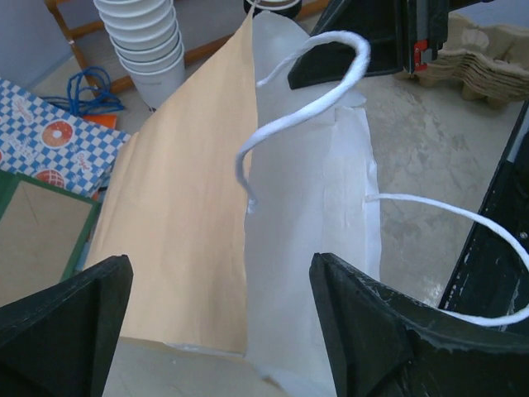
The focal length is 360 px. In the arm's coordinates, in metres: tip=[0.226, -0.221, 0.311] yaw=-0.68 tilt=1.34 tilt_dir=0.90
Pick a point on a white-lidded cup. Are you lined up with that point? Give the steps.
White-lidded cup: pixel (159, 83)
Going straight down, the gripper lands at: (246, 348)
Error right in the image: about -0.113 m
Error up in the image: about 0.326 m
Image right, in the arm's axes = (cos(yaw), sin(yaw)) = (cos(-0.68), sin(-0.68)) = (0.778, -0.629)
Image up, in the arm's axes = (-sin(yaw), cos(yaw)) = (0.629, 0.778)
Move = error right * image right + error up * image up = -0.113 * (0.778, -0.629) + 0.326 * (0.629, 0.778) = (0.117, 0.325) m
Goal = tip + move = (0.226, -0.221) + (0.117, 0.325) = (0.343, 0.104) m
Length of the move = sqrt(0.117^2 + 0.325^2) = 0.345 m
Lined up (within 0.02 m)? 0.345 >= 0.02, so no
